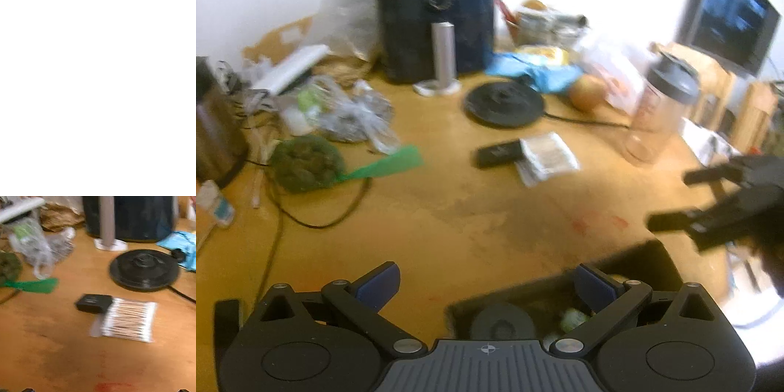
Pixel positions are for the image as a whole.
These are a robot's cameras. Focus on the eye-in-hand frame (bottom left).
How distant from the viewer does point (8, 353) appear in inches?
12.05

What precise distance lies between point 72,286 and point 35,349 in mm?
153

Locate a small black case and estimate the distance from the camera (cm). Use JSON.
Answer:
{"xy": [94, 302], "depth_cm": 34.6}

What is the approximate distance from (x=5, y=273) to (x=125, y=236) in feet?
0.982

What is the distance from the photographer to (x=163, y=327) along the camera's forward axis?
0.313 meters

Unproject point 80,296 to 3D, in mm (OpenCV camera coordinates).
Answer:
(-31, 4, 388)

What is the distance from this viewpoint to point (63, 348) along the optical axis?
0.303 meters

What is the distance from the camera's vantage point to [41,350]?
0.304 m

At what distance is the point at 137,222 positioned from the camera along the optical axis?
493 millimetres

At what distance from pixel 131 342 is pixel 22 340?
0.173 meters

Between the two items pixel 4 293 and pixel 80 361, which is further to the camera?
pixel 4 293

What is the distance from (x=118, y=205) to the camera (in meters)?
0.474

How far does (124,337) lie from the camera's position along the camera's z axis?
0.301 metres

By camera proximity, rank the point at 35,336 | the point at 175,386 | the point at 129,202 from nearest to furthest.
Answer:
the point at 175,386, the point at 35,336, the point at 129,202

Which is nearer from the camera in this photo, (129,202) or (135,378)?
(135,378)

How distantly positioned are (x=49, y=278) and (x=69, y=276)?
0.044 metres

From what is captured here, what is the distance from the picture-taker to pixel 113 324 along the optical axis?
0.312 metres

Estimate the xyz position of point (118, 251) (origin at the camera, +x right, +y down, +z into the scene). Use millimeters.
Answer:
(49, -105, 510)
